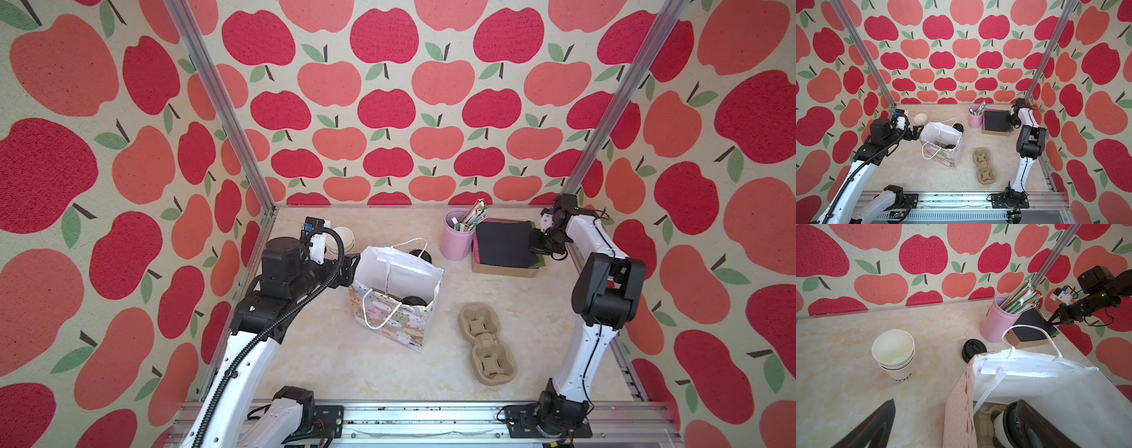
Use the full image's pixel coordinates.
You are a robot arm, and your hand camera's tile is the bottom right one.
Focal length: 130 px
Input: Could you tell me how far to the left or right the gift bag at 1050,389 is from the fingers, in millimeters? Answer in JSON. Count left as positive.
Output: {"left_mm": -204}
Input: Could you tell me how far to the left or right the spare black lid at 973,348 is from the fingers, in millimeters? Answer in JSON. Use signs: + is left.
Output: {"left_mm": -71}
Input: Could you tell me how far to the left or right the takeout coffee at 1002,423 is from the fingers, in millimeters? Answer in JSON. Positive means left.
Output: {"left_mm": -104}
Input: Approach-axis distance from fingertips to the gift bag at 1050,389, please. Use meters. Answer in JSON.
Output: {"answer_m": 0.124}
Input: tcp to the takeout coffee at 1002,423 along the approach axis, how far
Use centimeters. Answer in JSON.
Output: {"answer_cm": 9.8}
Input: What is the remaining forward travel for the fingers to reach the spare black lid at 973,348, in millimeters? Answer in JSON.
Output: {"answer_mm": 318}
